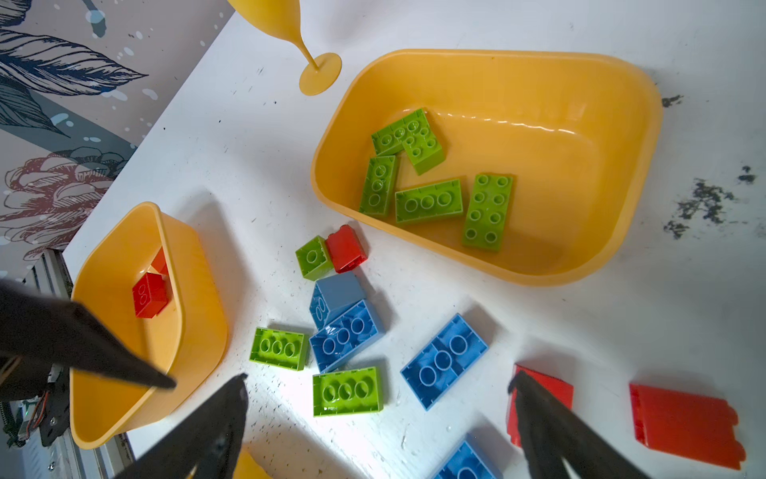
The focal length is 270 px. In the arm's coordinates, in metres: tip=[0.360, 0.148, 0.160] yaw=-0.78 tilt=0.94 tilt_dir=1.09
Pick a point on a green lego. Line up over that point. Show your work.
Green lego: at (347, 391)
Where the gripper would land: (442, 373)
Offset right in the picture ~ -0.088 m
Offset up in the picture ~ -0.015 m
Picture right, in the arm's axes = (cos(yaw), sin(yaw)) = (cos(-0.78), sin(-0.78)) = (0.711, -0.703)
Picture up, in the arm's axes = (-sin(yaw), cos(yaw)) = (0.703, 0.711)
Move = offset right * picture right + offset up * picture up = -0.088 * (0.711, -0.703) + (-0.015) * (0.703, 0.711) = (-0.073, 0.051) m
Target = tip + move = (0.360, 0.148) + (-0.073, 0.051) = (0.287, 0.199) m
Distance to move = sqrt((-0.073)**2 + 0.051**2) = 0.089 m
Lined up already (within 0.02 m)? 0.089 >= 0.02, so no
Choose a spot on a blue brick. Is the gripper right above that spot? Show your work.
Blue brick: at (456, 348)
Where the gripper would land: (442, 373)
Offset right in the picture ~ 0.012 m
Offset up in the picture ~ 0.016 m
Picture right, in the arm's axes = (cos(yaw), sin(yaw)) = (cos(-0.78), sin(-0.78)) = (0.711, -0.703)
Picture up, in the arm's axes = (-sin(yaw), cos(yaw)) = (0.703, 0.711)
Move = offset right * picture right + offset up * picture up = 0.012 * (0.711, -0.703) + 0.016 * (0.703, 0.711) = (0.020, 0.003) m
Target = tip + move = (0.360, 0.148) + (0.020, 0.003) = (0.380, 0.151) m
Distance to move = sqrt(0.020**2 + 0.003**2) = 0.02022 m
Lined up (within 0.02 m)? 0.02022 >= 0.02, so no
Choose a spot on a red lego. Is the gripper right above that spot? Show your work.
Red lego: at (684, 424)
Where the gripper would land: (442, 373)
Offset right in the picture ~ 0.134 m
Offset up in the picture ~ -0.023 m
Picture right, in the arm's axes = (cos(yaw), sin(yaw)) = (cos(-0.78), sin(-0.78)) = (0.711, -0.703)
Picture up, in the arm's axes = (-sin(yaw), cos(yaw)) = (0.703, 0.711)
Move = offset right * picture right + offset up * picture up = 0.134 * (0.711, -0.703) + (-0.023) * (0.703, 0.711) = (0.079, -0.111) m
Target = tip + move = (0.360, 0.148) + (0.079, -0.111) = (0.439, 0.037) m
Distance to move = sqrt(0.079**2 + (-0.111)**2) = 0.136 m
Lined up (within 0.02 m)? 0.136 >= 0.02, so no
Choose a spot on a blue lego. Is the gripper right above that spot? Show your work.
Blue lego: at (339, 291)
Where the gripper would land: (442, 373)
Offset right in the picture ~ -0.087 m
Offset up in the picture ~ 0.063 m
Picture right, in the arm's axes = (cos(yaw), sin(yaw)) = (cos(-0.78), sin(-0.78)) = (0.711, -0.703)
Picture up, in the arm's axes = (-sin(yaw), cos(yaw)) = (0.703, 0.711)
Move = offset right * picture right + offset up * picture up = -0.087 * (0.711, -0.703) + 0.063 * (0.703, 0.711) = (-0.018, 0.106) m
Target = tip + move = (0.360, 0.148) + (-0.018, 0.106) = (0.342, 0.254) m
Distance to move = sqrt((-0.018)**2 + 0.106**2) = 0.108 m
Lined up (within 0.02 m)? 0.108 >= 0.02, so no
